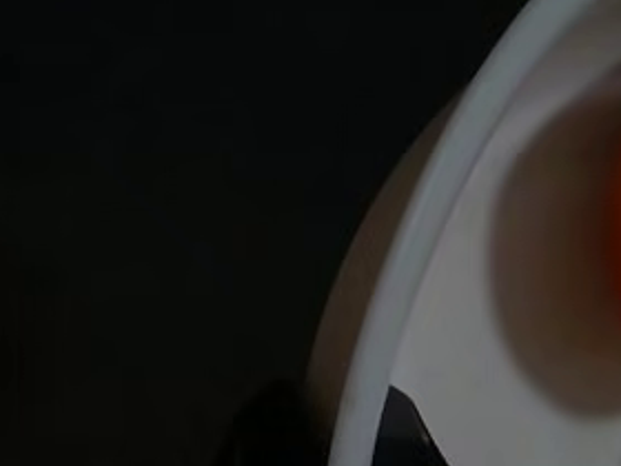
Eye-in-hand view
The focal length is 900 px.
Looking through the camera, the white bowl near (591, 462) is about 15 centimeters away.
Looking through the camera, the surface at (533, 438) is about 14 centimeters away.
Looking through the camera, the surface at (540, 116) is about 12 centimeters away.
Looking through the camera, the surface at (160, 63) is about 32 centimeters away.
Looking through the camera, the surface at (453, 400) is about 13 centimeters away.
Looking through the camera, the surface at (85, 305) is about 33 centimeters away.
